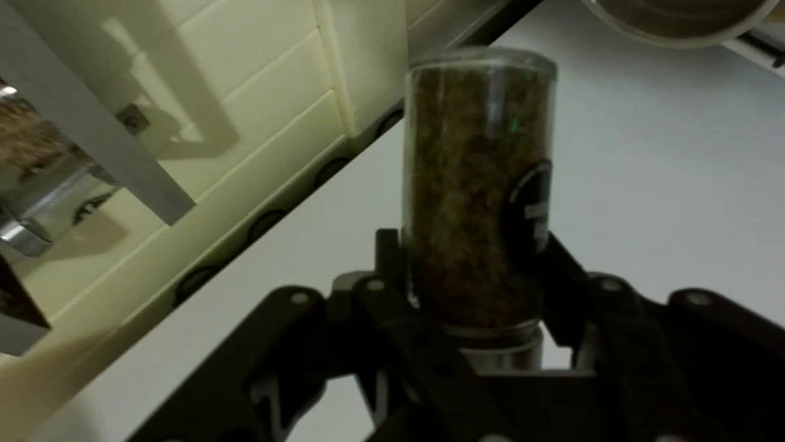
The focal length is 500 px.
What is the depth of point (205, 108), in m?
0.436
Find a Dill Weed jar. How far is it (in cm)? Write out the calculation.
Location: (479, 98)
Edges: (403, 205), (547, 213)
Apparent size = √((547 - 403)² + (213 - 205)²) = 144 px
Actual size ≈ 4.1 cm
Depth = focal length · actual size / apparent size = 500 · 4.1 / 144 = 14.2 cm
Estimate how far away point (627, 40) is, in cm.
54.8
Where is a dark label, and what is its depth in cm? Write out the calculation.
Location: (524, 206)
Edges: (523, 256), (527, 170)
Apparent size = √((527 - 523)² + (256 - 170)²) = 86 px
Actual size ≈ 2.4 cm
Depth = focal length · actual size / apparent size = 500 · 2.4 / 86 = 14.0 cm
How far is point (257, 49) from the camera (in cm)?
43.5
